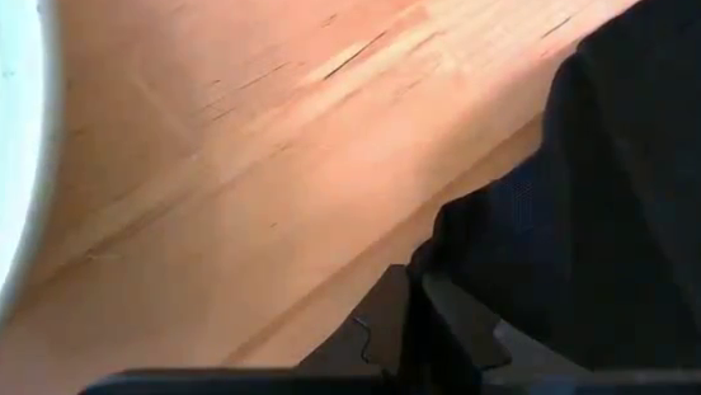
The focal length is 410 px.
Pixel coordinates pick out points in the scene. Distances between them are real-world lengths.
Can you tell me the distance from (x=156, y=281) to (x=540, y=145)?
0.11 m

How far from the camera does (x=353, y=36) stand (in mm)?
109

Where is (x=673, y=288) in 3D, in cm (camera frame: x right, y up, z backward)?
(10.5, -3.0, -12.5)

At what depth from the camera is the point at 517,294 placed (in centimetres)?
11.7

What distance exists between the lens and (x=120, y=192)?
0.327 ft

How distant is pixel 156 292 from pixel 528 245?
10.2 centimetres

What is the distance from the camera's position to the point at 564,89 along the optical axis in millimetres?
121

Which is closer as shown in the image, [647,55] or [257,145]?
[257,145]

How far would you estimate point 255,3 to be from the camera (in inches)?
4.08

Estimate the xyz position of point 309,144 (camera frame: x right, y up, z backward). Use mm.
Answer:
(-11, 14, -108)

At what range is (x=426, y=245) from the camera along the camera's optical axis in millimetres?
115

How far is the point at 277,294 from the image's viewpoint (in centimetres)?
10.9

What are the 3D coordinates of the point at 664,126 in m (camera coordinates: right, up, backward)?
(0.101, 0.023, -0.126)

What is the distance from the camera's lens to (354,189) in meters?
0.11

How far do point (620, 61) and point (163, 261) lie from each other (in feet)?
0.47

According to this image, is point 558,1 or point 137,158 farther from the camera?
point 558,1

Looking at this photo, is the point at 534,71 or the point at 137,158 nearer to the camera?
the point at 137,158

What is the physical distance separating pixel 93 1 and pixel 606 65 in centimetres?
14.0

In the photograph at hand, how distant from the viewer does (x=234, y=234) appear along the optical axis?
10.6 centimetres

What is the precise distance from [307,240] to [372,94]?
0.140 feet
